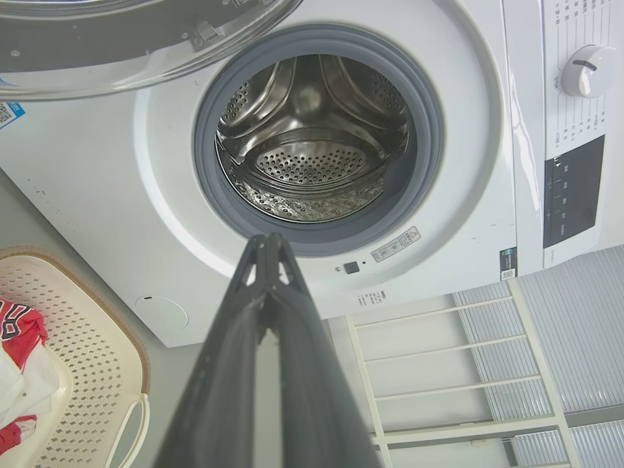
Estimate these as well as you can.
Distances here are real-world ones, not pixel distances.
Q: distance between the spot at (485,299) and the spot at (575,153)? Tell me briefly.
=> 1.747m
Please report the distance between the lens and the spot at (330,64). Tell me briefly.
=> Roughly 0.712m from the viewpoint.
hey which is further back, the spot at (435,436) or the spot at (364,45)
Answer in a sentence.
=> It's the spot at (435,436).
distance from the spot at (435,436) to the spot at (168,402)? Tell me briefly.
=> About 2.510m, straight-line.
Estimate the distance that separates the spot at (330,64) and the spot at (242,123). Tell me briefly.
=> About 0.253m apart.
